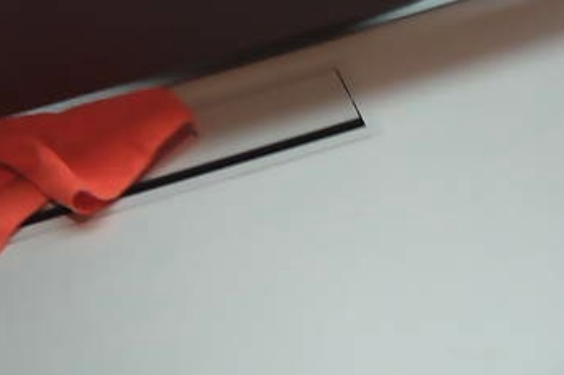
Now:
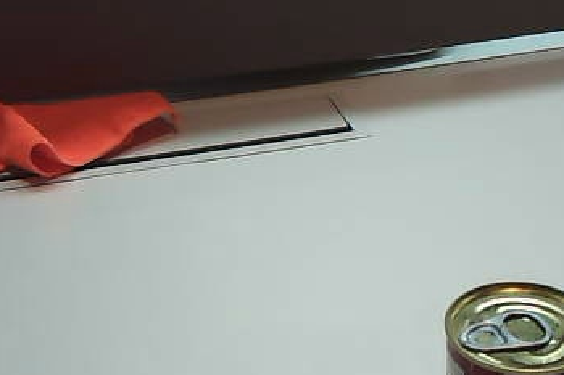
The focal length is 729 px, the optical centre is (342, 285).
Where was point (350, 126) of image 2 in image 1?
[361, 118]
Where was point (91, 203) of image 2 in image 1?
[135, 246]
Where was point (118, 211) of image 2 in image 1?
[161, 256]
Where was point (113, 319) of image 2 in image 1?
out of view
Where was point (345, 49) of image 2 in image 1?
[350, 12]
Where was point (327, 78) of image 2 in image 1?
[334, 33]
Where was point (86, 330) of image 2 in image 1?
out of view
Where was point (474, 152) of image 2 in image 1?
[482, 155]
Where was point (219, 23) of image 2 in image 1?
[222, 10]
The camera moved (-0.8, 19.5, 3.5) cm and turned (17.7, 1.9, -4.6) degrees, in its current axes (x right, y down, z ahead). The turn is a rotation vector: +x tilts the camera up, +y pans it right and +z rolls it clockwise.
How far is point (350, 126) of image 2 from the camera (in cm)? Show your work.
In image 1: (361, 118)
Lens distortion: small
Corrected for the turn = (361, 118) rotated by (-17.7, -1.9, 4.6) degrees = (341, 347)
Shift in y = 347 − 126 = 221 px
Pixels from centre = 347 − 285 = 62 px
Depth = (focal length × move down − pixels from centre × move ahead) ÷ shift = (729 × 19.5 − 62 × 3.5) ÷ 221 = (14215.5 − 217) ÷ 221 = 13998.5 ÷ 221 = 63.3 cm
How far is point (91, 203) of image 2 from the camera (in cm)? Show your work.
In image 1: (135, 246)
Lens distortion: small
Corrected for the turn = (135, 246) rotated by (-17.7, -1.9, 4.6) degrees = (97, 457)
Shift in y = 457 − 203 = 254 px
Pixels from centre = 457 − 285 = 172 px
Depth = (focal length × move down − pixels from centre × move ahead) ÷ shift = (729 × 19.5 − 172 × 3.5) ÷ 254 = (14215.5 − 602) ÷ 254 = 13613.5 ÷ 254 = 53.6 cm
